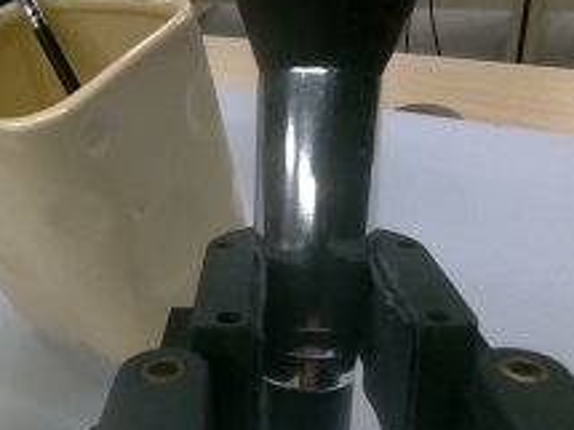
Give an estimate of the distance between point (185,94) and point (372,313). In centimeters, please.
About 11.4 cm

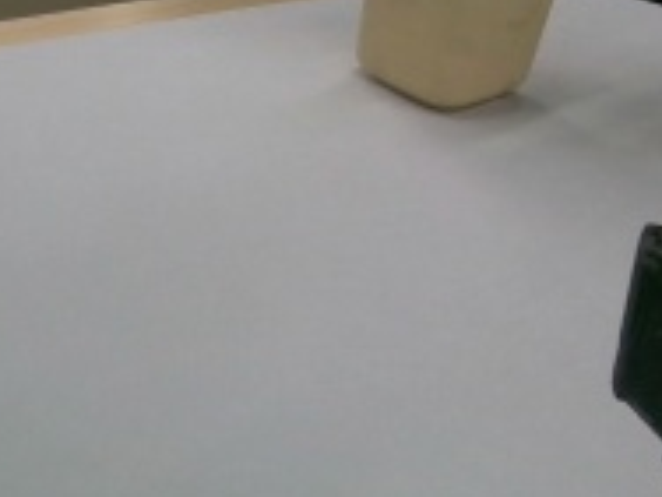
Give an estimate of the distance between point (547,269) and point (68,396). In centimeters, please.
About 19.8 cm

